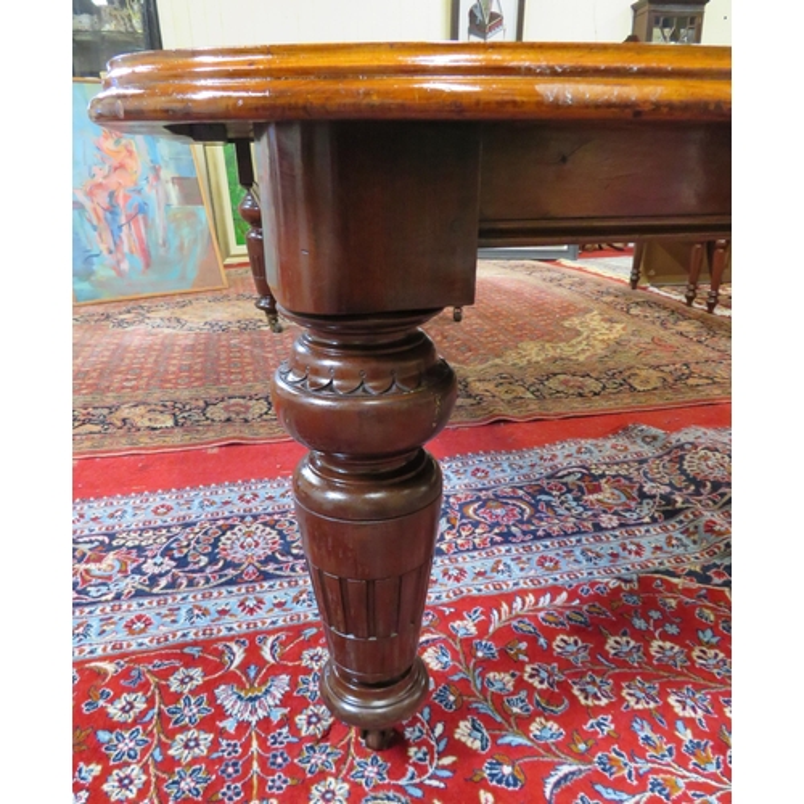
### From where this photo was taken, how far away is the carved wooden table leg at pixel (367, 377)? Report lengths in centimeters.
Maybe 93.8 cm.

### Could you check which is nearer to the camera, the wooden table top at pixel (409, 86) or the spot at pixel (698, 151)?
The wooden table top at pixel (409, 86) sits closer.

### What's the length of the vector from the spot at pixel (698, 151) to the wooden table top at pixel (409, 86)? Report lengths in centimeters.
It comes to 36.2 cm.

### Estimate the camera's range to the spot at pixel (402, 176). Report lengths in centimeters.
It's roughly 84.4 cm from the lens.

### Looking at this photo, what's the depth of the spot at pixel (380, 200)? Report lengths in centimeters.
It's about 85.0 cm away.

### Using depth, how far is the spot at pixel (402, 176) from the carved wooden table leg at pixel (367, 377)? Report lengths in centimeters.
approx 23.4 cm

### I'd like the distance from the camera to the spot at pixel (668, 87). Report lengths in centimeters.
It's 74.0 cm away.

